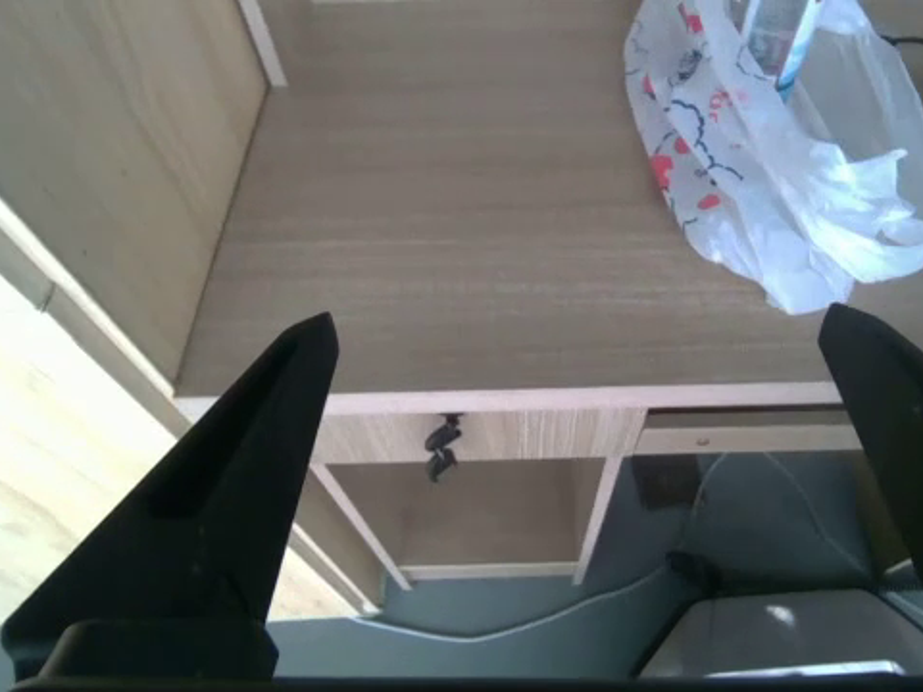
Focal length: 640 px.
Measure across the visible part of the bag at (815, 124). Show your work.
Real size ≈ 21.8 cm
Endpoints: (659, 181), (914, 89)
Size in the image = √((914 − 659)² + (181 − 89)²) = 271 px
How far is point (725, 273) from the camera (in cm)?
45.7
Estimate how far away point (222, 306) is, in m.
0.438
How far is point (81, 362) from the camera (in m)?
0.336
